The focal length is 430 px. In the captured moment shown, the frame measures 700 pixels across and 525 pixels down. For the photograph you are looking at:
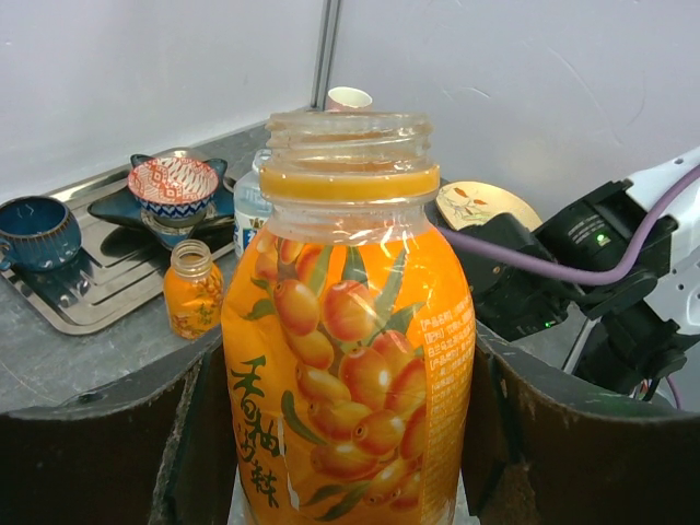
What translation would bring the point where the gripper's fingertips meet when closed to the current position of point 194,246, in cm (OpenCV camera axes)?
(-17.1, -3.7, 30.4)

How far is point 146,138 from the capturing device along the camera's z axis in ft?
2.386

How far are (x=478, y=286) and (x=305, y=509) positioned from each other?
23.2cm

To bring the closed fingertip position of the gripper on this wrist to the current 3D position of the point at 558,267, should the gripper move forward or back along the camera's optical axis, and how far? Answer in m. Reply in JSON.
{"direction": "forward", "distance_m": 0.122}

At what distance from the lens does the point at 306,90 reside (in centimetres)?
99.0

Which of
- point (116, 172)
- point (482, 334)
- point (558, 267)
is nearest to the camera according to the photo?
point (482, 334)

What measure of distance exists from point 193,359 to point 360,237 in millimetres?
47

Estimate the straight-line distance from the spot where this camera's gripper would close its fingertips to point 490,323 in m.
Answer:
0.200

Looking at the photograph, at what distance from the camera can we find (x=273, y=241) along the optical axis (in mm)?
93

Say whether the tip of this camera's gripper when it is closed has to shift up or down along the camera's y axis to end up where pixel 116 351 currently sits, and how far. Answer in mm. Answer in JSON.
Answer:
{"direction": "down", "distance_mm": 78}

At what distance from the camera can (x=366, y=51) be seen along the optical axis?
892mm

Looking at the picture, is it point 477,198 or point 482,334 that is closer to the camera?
point 482,334

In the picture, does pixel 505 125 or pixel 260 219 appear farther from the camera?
pixel 505 125

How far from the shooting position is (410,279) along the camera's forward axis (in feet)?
0.287

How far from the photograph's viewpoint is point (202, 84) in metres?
0.761

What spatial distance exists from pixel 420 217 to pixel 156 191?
0.616 m

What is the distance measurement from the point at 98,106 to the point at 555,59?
0.721 m

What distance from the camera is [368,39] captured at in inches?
34.66

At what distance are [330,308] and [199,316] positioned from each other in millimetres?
424

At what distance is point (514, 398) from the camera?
0.287ft

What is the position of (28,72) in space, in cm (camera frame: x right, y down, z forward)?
(-42.4, -24.8, 54.8)

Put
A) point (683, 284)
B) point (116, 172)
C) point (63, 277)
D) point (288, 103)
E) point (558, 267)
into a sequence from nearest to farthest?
point (558, 267)
point (683, 284)
point (63, 277)
point (116, 172)
point (288, 103)

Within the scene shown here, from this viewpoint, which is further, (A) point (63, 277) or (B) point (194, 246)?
(A) point (63, 277)

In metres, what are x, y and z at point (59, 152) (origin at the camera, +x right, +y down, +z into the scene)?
(-0.440, -0.165, 0.627)

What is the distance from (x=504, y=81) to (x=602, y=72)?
154 millimetres

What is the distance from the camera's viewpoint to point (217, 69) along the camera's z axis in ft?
2.518

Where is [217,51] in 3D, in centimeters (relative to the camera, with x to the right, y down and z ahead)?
(-24.6, -37.4, 74.8)
